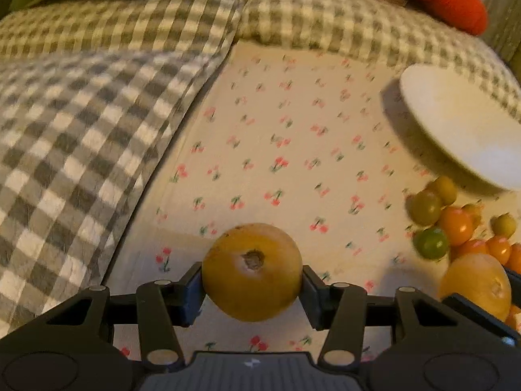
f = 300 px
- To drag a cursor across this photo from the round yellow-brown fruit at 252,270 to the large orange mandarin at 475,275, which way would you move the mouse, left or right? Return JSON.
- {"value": "right"}
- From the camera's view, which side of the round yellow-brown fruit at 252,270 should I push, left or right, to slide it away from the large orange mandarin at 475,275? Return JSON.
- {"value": "right"}
